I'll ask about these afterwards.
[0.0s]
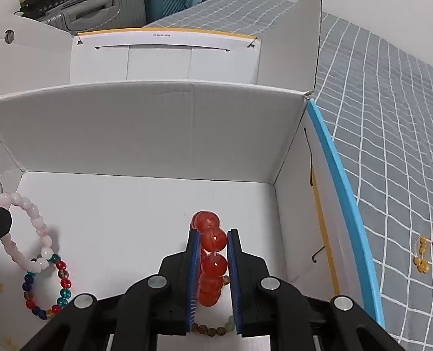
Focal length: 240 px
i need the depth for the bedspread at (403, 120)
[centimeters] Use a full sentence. The distance between the lens and the bedspread at (403, 120) is 41.7 centimeters.
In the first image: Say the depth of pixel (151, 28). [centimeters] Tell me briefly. The scene depth at pixel (151, 28) is 34.3 centimeters.
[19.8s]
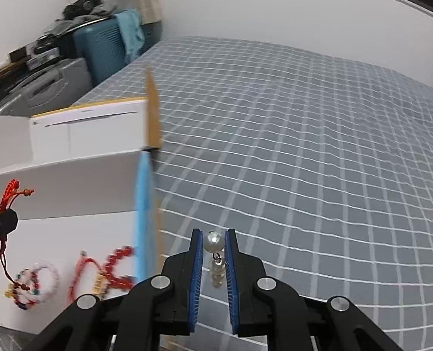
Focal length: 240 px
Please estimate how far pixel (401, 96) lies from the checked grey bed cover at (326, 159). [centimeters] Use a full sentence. The segment joining pixel (401, 96) and the checked grey bed cover at (326, 159) has a length of 61.2 centimeters.
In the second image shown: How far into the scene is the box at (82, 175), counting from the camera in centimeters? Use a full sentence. From the look of it, the box at (82, 175) is 30.0 centimeters from the camera.
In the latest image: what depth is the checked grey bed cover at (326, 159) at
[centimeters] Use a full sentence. The distance between the lens and the checked grey bed cover at (326, 159) is 47.4 centimeters.
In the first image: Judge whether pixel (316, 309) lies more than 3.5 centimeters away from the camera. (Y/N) Y
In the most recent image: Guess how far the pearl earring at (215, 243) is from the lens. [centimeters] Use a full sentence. The camera is separated from the pearl earring at (215, 243) by 11.6 centimeters.
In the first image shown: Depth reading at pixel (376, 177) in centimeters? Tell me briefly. The image puts pixel (376, 177) at a depth of 28.8 centimeters.
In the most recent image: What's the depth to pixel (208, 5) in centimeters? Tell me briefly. Measured from the camera, pixel (208, 5) is 94.1 centimeters away.
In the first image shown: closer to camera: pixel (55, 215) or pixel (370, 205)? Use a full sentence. Of pixel (55, 215) and pixel (370, 205), the one in front from the camera's view is pixel (55, 215).
